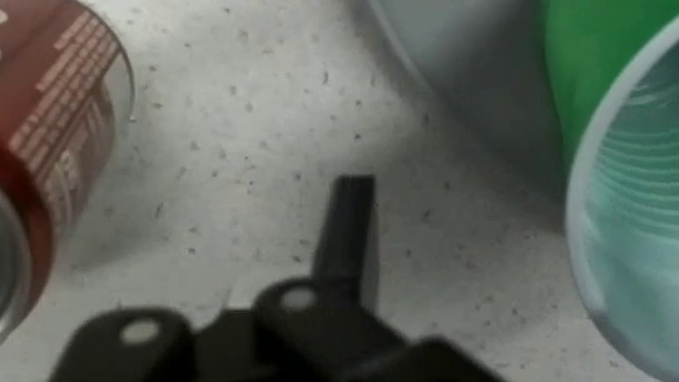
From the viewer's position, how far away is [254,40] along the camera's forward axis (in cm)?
26.5

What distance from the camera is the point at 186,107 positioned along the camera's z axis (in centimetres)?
27.3

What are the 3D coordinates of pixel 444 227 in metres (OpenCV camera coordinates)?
(0.034, 0.011, 0.294)

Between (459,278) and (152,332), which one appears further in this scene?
(459,278)

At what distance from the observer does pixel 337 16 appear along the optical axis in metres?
0.262

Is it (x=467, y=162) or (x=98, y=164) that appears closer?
(x=98, y=164)

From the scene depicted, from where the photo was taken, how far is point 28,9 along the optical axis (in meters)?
0.233

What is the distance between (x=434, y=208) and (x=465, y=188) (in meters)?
0.012

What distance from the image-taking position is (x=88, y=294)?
0.300 m

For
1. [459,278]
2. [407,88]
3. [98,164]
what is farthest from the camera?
[459,278]

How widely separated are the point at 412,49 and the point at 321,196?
58 mm

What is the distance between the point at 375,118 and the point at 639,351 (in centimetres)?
12.5

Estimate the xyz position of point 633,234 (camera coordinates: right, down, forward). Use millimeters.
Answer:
(68, 10, 208)

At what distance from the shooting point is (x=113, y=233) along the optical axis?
0.291 metres

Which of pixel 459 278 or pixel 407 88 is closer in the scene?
pixel 407 88

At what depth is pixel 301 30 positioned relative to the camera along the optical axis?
0.866 feet

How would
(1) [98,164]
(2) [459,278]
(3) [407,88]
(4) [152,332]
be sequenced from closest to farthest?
(4) [152,332], (1) [98,164], (3) [407,88], (2) [459,278]

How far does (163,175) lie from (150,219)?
0.050ft

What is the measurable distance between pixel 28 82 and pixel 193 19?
0.233 ft

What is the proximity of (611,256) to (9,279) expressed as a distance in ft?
0.389

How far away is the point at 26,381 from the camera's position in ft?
1.026

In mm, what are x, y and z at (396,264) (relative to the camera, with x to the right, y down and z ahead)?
(19, 24, 299)

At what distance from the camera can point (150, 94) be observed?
271 mm
